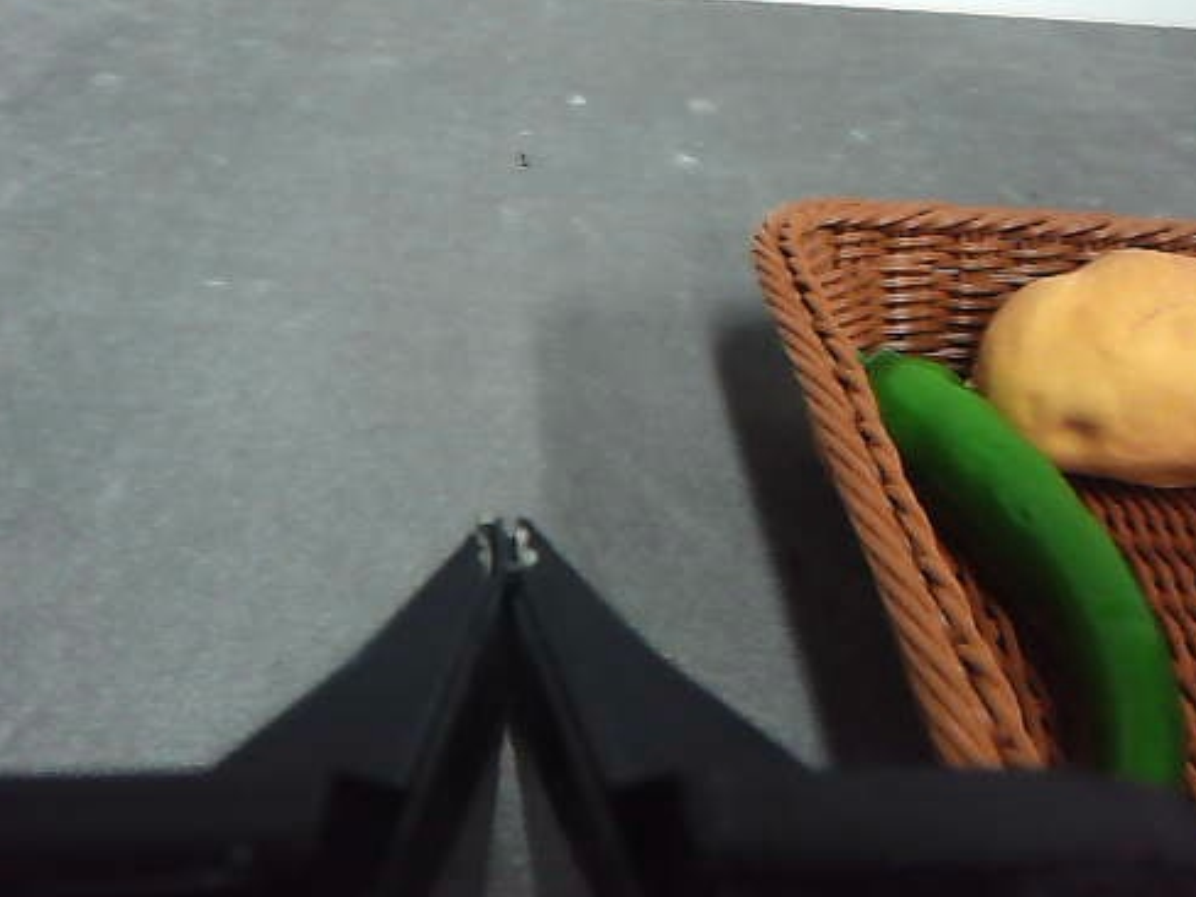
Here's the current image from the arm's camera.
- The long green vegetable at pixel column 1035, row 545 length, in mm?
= 123
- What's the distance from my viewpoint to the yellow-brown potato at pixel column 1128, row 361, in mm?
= 293
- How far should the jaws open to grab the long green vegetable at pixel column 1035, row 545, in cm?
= 3
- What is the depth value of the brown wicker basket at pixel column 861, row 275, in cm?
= 36
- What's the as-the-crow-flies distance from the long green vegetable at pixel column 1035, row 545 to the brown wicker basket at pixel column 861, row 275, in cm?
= 12
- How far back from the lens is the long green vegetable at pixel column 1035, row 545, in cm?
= 27
